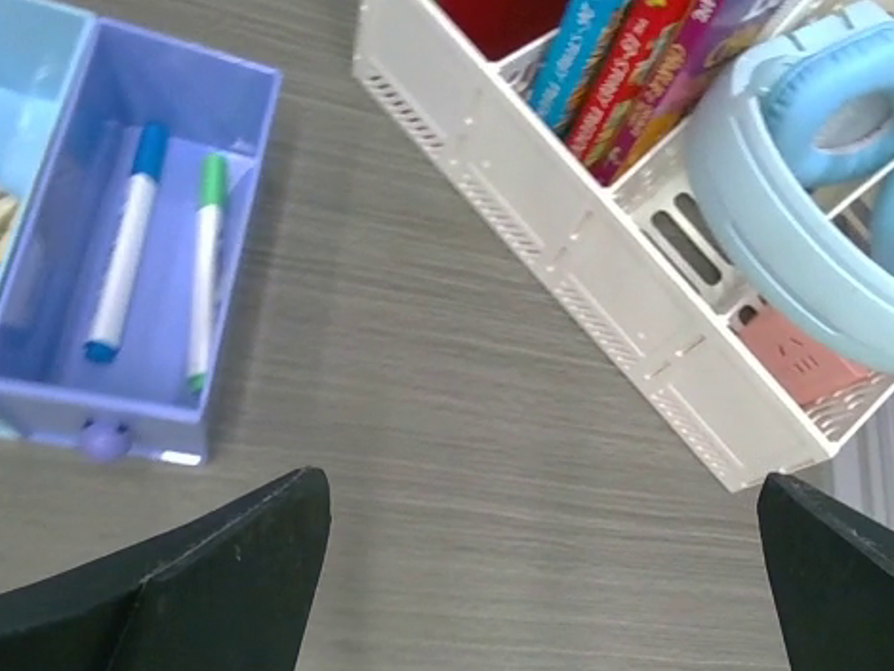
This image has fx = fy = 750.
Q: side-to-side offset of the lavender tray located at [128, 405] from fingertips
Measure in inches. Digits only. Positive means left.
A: 5.9
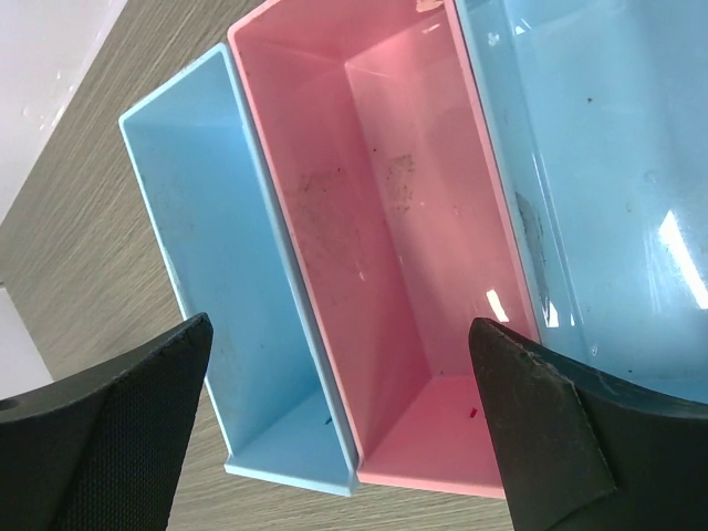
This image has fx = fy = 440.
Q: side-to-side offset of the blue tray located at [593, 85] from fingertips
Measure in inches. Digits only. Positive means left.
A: -3.6
